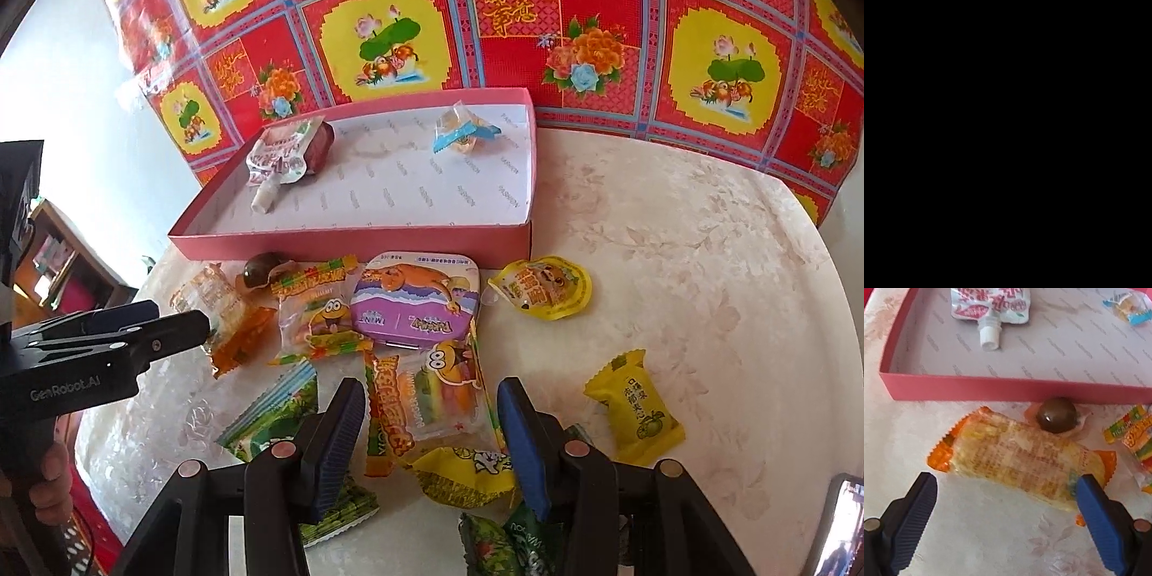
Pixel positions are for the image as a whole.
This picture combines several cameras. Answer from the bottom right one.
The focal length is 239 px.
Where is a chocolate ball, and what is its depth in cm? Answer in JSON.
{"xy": [1056, 415], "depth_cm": 15.0}
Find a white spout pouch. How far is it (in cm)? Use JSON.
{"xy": [990, 298], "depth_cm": 18.5}
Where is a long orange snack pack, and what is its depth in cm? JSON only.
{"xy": [1027, 460], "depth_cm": 12.6}
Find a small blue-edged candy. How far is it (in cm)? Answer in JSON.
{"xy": [1128, 308], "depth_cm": 20.8}
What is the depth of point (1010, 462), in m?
0.126
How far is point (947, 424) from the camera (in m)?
0.156
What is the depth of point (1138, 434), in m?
0.140
